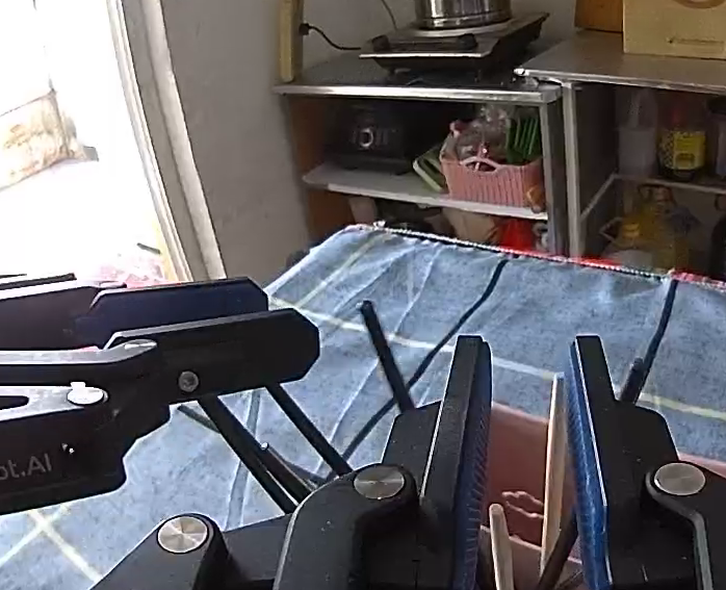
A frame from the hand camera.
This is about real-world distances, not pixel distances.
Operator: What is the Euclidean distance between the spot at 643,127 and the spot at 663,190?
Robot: A string stretched from the spot at 643,127 to the spot at 663,190 would measure 0.19 meters.
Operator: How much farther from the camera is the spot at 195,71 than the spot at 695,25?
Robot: With the spot at 695,25 set to zero depth, the spot at 195,71 sits at 0.29 meters.
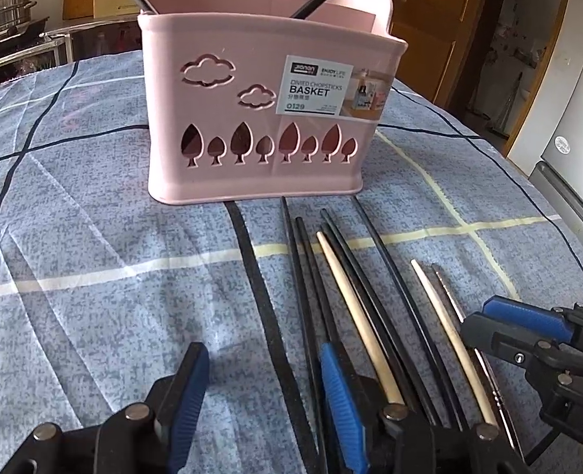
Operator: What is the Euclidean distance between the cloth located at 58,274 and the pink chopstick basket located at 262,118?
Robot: A string stretched from the cloth located at 58,274 to the pink chopstick basket located at 262,118 would measure 0.13 meters.
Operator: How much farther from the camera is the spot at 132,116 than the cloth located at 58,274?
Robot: With the cloth located at 58,274 set to zero depth, the spot at 132,116 sits at 0.12 meters.
